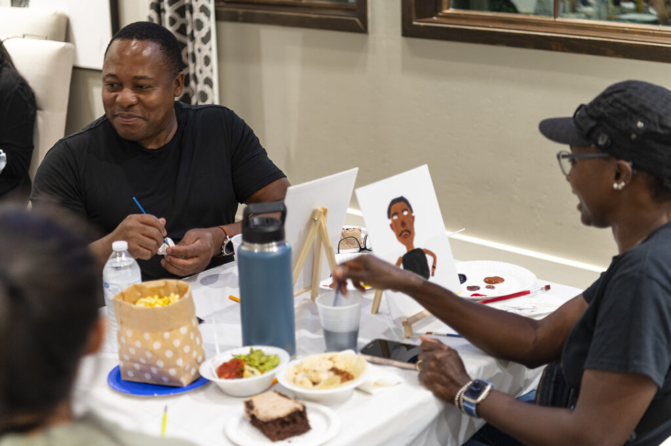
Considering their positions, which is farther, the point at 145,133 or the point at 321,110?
the point at 321,110

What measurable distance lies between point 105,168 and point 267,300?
0.95 metres

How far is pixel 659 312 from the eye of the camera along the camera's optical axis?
1.22m

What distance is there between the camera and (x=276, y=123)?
400cm

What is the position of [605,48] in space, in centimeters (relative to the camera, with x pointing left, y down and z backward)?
(-104, -67, -279)

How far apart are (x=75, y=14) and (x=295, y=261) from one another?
3.17m

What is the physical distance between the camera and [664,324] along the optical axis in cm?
122

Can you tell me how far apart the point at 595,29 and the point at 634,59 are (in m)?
0.21

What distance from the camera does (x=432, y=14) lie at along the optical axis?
3.24 meters

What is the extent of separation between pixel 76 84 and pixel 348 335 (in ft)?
11.6

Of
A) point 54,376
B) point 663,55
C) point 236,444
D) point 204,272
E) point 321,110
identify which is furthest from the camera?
point 321,110

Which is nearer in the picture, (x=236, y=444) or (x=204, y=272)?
(x=236, y=444)

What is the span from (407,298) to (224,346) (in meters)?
0.42

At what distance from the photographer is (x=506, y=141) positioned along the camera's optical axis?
3.17 metres

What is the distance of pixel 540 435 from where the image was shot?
51.7 inches

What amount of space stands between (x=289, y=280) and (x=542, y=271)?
201 cm

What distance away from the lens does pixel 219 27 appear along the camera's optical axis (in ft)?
13.4

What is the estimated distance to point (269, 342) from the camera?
4.74 feet

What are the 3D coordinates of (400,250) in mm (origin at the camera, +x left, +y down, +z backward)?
(-147, 63, -1661)

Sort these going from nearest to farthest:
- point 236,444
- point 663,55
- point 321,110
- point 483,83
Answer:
point 236,444 < point 663,55 < point 483,83 < point 321,110

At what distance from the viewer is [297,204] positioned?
1650mm

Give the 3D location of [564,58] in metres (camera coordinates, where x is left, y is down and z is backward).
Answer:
(-0.92, -0.66, -2.92)

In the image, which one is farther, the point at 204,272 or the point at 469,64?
the point at 469,64
